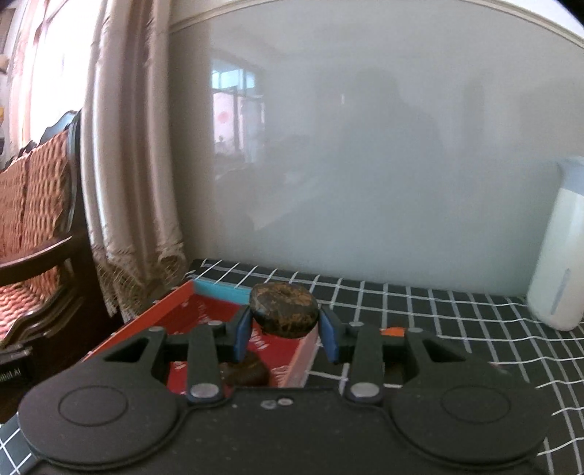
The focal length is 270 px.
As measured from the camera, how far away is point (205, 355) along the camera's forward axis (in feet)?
0.237

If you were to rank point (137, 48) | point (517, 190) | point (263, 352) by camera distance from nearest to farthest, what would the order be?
point (263, 352)
point (517, 190)
point (137, 48)

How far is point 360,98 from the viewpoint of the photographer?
378mm

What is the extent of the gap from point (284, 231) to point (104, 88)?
17.87 inches

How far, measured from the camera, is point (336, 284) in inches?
17.24

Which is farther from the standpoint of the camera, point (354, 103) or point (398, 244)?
point (398, 244)

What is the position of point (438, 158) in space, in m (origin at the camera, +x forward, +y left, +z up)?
(0.365, -0.241, 0.145)

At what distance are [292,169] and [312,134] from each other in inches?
2.78

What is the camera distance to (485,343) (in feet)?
0.891

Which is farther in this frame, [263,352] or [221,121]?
[221,121]

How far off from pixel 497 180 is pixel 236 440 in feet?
1.588

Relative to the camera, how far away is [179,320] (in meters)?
0.307

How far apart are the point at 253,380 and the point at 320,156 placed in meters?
0.355

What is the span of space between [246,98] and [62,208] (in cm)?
52.0

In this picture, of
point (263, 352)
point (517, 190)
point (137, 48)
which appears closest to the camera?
point (263, 352)

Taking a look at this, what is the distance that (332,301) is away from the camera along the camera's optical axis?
390 mm

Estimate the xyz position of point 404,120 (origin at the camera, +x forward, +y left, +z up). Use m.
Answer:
(0.366, -0.185, 0.205)

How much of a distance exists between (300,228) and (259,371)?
30.0 cm

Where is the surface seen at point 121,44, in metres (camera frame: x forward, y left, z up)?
(0.341, 0.324, 0.403)

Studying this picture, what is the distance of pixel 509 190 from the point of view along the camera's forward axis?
332 mm

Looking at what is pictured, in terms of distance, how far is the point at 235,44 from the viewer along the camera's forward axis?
0.409 meters

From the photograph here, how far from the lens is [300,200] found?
1.541ft

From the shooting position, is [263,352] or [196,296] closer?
[263,352]
